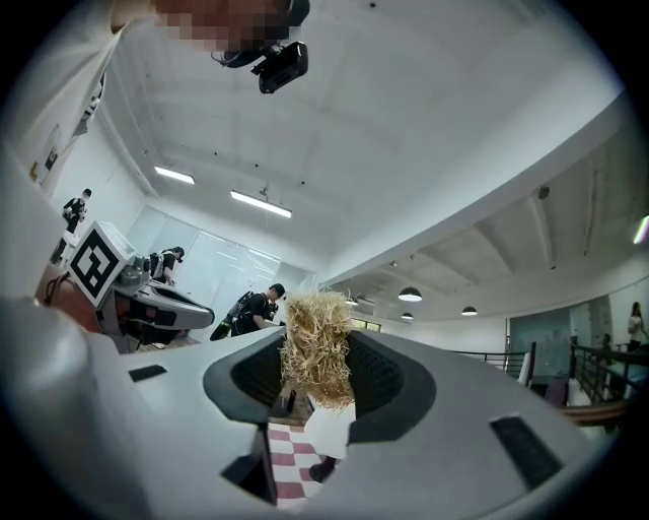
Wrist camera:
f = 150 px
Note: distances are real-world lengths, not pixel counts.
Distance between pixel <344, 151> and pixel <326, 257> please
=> Around 253.0 centimetres.
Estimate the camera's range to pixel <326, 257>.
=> Around 403.0 centimetres.
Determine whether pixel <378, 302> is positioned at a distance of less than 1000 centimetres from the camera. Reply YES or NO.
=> YES.
